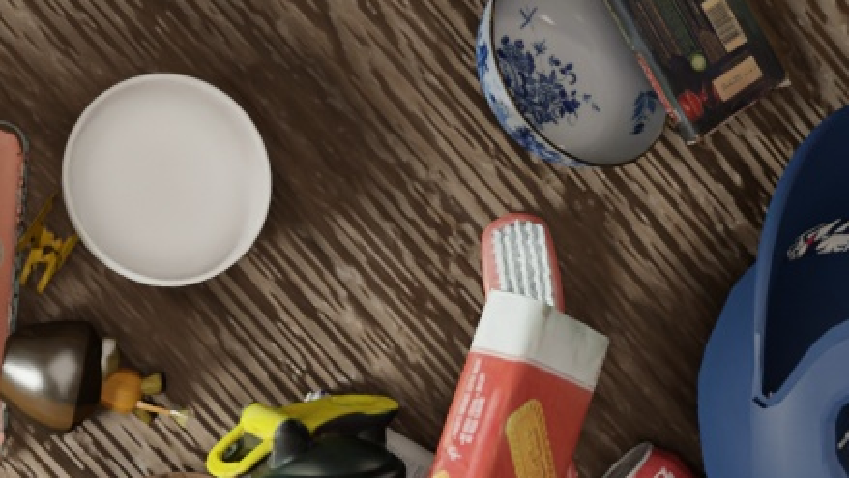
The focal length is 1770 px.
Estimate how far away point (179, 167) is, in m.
0.875
